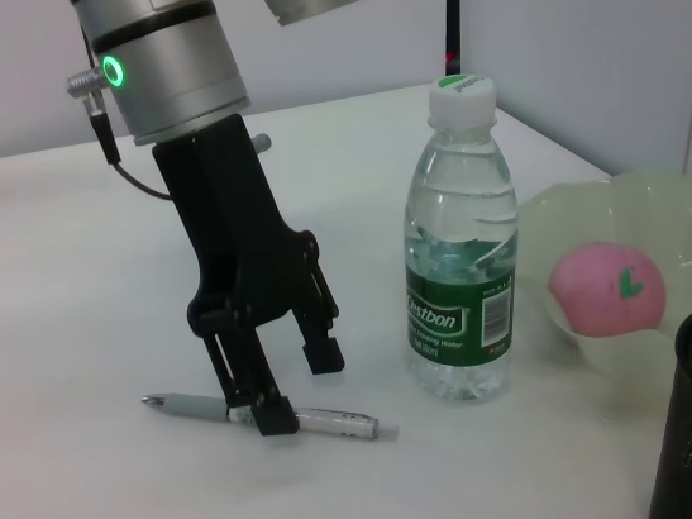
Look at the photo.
the spot at pixel x=5, y=480 range from camera (cm) = 41.0
the peach at x=607, y=287 / the spot at pixel x=5, y=480 distance (cm) = 34.3
spatial distance the spot at pixel x=137, y=150 to the spot at pixel x=235, y=96 (cm) = 49.4
distance camera to the peach at x=607, y=287 (cm) = 43.7
line length the spot at pixel x=304, y=422 to the spot at pixel x=148, y=136 (cm) = 17.6
the spot at pixel x=539, y=499 camera range (cm) = 37.4
